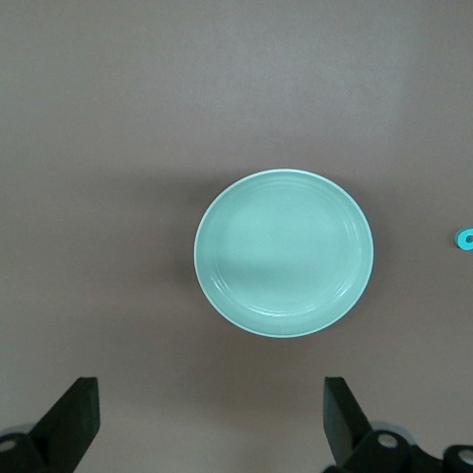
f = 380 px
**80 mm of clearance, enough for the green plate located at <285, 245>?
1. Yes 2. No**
2.

